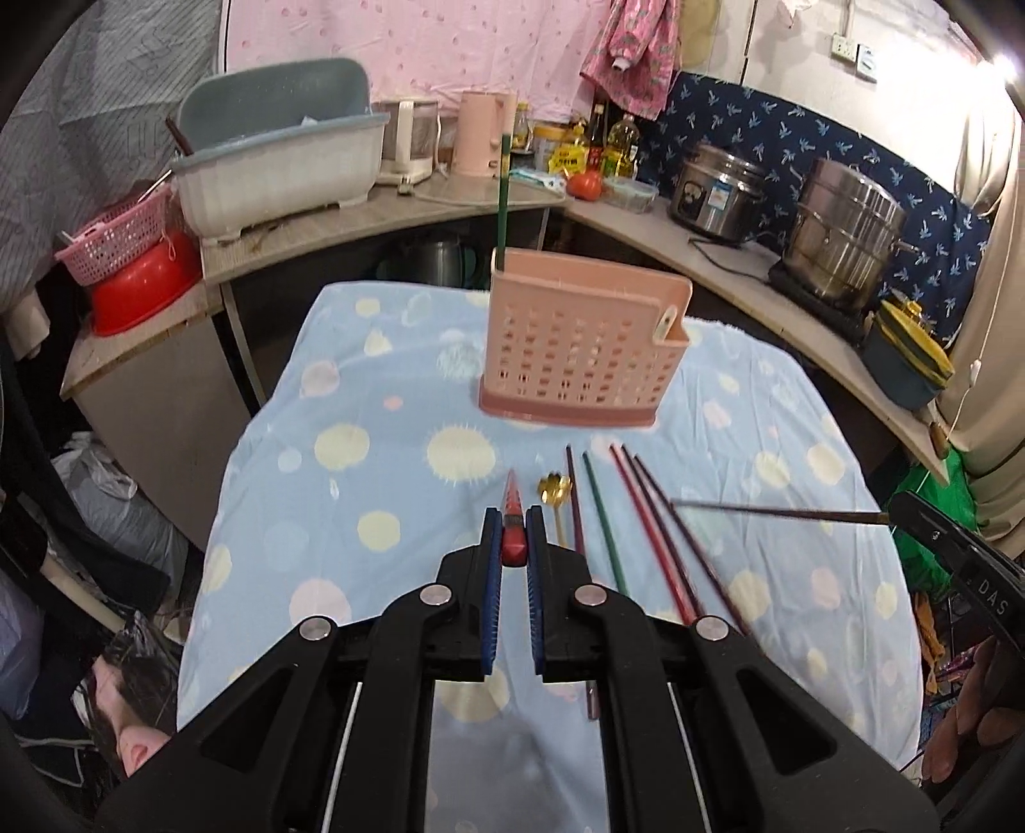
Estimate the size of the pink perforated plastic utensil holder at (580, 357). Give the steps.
True span ≈ 16.2 cm
Edges: (575, 425), (596, 259)
Span in the image = √((596 - 575)² + (425 - 259)²) = 167 px
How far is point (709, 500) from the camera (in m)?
0.34
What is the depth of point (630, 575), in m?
0.28
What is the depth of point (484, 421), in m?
0.38
